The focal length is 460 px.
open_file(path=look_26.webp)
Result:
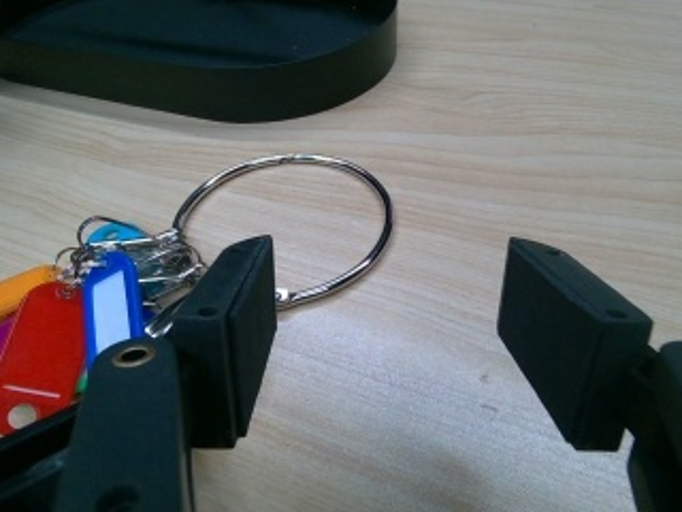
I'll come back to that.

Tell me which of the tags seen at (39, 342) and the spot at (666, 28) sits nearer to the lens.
The tags seen at (39, 342)
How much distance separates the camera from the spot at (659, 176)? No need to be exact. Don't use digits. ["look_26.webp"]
Nineteen centimetres
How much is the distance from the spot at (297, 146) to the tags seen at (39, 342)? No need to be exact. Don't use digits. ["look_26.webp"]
Fourteen centimetres
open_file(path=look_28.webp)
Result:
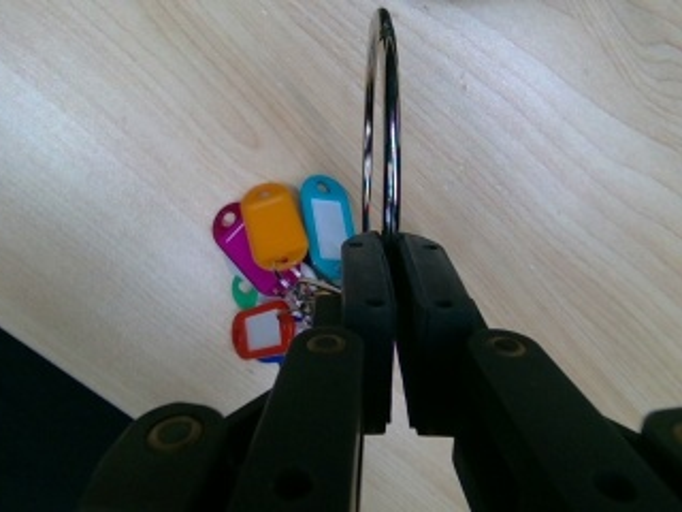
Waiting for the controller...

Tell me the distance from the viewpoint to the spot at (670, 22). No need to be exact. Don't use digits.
Twenty centimetres
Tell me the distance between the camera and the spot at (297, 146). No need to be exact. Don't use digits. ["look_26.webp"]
Twenty-two centimetres
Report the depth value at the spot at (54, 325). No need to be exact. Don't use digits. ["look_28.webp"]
Twenty-one centimetres
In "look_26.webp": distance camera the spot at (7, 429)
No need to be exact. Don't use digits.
Twelve centimetres
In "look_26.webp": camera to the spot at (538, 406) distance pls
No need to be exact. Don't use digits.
Thirteen centimetres
